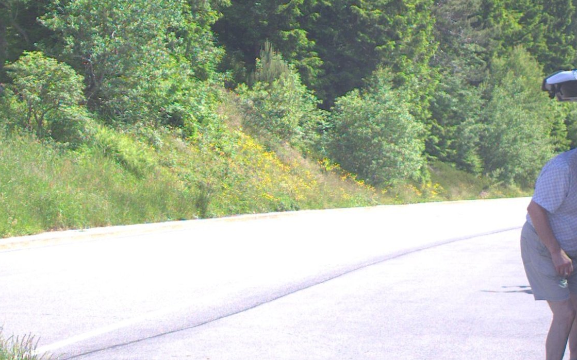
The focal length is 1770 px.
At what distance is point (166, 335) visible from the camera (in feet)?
47.5

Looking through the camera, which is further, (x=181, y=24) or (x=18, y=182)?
(x=181, y=24)

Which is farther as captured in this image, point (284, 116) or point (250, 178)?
point (284, 116)

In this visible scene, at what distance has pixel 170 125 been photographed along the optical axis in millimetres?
55663

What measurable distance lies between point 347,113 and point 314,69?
10.6 feet

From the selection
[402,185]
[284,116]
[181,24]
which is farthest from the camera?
[402,185]

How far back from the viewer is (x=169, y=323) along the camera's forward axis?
15.5 metres

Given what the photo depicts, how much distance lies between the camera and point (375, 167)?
74.9 metres

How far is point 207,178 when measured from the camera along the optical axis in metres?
53.0

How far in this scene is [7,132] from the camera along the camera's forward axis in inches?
1756

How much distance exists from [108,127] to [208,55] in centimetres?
1468

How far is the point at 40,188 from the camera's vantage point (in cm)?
4039

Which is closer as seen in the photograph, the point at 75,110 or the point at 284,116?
the point at 75,110

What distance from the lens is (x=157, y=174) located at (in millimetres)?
48613

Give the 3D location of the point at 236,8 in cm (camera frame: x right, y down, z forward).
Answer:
(-218, -725, 7506)

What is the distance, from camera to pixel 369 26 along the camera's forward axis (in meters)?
80.1

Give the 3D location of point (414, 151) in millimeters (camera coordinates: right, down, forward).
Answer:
(5120, -1140, 71970)

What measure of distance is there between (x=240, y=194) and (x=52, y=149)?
10454 millimetres

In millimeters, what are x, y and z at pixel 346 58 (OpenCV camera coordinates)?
(2634, -5453, 79689)

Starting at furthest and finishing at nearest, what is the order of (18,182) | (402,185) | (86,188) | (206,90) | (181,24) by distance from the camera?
(402,185), (206,90), (181,24), (86,188), (18,182)

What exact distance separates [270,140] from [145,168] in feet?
48.7

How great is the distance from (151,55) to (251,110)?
15.0 meters

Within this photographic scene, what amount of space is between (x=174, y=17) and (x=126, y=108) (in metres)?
4.75
